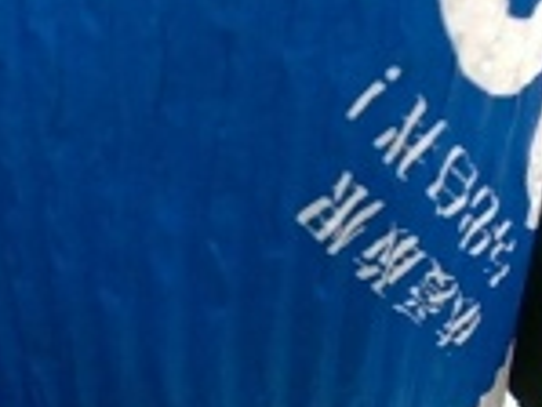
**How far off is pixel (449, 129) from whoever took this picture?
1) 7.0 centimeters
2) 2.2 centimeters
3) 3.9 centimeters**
1

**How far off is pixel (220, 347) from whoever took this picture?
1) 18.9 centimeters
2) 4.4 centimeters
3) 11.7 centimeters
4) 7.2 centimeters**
4

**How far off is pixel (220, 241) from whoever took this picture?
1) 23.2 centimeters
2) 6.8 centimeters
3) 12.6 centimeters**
2

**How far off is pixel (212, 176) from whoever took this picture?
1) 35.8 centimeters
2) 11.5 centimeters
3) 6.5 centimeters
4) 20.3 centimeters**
3

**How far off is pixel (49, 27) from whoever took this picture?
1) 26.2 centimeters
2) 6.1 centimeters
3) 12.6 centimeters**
2

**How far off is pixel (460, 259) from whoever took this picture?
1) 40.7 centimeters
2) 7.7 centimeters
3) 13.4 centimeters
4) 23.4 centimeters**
2

